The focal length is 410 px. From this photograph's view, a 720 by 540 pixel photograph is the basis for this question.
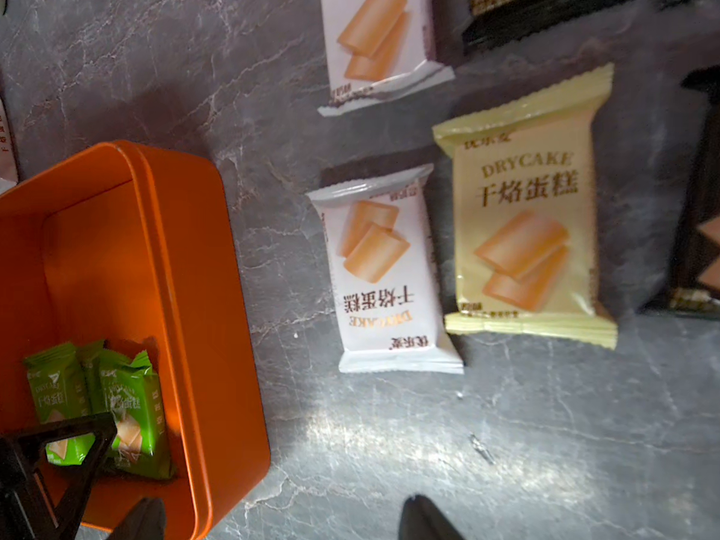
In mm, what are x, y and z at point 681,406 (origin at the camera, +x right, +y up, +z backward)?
(109, -45, -166)

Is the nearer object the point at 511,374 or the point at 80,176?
the point at 511,374

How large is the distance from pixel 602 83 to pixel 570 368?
0.311 feet

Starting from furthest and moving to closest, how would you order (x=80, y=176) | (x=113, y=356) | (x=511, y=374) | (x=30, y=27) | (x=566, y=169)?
1. (x=30, y=27)
2. (x=113, y=356)
3. (x=80, y=176)
4. (x=511, y=374)
5. (x=566, y=169)

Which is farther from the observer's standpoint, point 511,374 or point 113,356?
point 113,356

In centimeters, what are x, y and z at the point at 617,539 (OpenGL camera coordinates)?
(9.7, -9.8, -17.5)

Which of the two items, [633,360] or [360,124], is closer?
[633,360]

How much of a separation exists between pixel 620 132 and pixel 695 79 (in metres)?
0.023

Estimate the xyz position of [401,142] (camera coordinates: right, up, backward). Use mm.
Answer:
(16, 52, -189)

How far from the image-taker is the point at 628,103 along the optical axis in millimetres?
164

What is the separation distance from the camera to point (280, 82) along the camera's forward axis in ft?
0.673

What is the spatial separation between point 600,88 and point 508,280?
0.211ft

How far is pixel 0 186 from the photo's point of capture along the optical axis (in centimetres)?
27.9

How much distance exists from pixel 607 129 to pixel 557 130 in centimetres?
2.2

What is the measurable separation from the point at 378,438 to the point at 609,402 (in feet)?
0.307

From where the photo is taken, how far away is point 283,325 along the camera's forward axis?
0.708 feet

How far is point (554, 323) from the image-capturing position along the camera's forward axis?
16.4cm

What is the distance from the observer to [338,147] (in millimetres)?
199

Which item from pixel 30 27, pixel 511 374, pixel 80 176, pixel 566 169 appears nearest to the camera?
pixel 566 169

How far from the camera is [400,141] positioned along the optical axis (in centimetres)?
18.9

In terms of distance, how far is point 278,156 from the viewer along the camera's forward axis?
209 millimetres

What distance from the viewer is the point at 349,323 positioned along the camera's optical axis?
7.40 inches

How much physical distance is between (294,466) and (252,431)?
0.031 m
